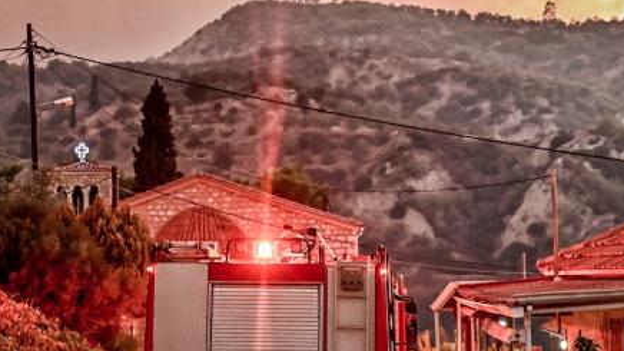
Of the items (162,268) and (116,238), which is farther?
(116,238)

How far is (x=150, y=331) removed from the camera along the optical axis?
13202mm

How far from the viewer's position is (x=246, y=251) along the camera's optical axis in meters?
15.0

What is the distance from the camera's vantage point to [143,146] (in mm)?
75362

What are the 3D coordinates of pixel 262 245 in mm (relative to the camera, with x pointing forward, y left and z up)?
(14000, 597, -848)

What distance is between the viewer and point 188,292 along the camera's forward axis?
43.5 ft

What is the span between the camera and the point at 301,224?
2241 inches

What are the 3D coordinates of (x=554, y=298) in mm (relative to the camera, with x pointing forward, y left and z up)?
(14277, -2962, -1505)

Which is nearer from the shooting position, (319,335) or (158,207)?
(319,335)

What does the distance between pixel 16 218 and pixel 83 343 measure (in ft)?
15.8

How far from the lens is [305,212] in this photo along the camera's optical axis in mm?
56953

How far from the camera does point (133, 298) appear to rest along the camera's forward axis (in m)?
31.3

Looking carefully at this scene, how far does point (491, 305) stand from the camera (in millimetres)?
15915

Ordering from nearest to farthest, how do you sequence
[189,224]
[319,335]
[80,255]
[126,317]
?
[319,335] < [80,255] < [126,317] < [189,224]

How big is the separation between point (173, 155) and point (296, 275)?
206ft

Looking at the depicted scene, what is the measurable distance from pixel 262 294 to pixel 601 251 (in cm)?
1274

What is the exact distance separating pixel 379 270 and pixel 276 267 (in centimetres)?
117

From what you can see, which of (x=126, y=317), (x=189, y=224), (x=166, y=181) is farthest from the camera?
(x=166, y=181)

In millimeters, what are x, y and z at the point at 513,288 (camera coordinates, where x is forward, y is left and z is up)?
(21869, -3765, -2120)

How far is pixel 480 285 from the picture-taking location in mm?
23418

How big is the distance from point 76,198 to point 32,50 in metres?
25.9

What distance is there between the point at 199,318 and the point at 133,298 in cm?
1851

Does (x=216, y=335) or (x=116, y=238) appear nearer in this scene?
(x=216, y=335)
